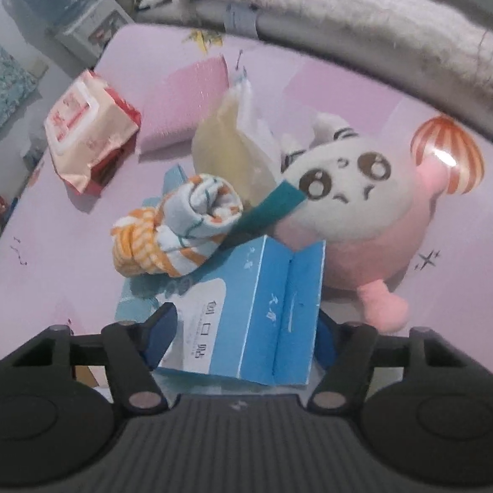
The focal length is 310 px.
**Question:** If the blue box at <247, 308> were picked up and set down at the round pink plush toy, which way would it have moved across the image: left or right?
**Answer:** Right.

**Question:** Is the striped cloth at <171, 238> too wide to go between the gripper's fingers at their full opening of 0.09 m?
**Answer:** No.

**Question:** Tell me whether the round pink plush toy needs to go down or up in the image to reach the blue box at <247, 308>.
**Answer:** Down.

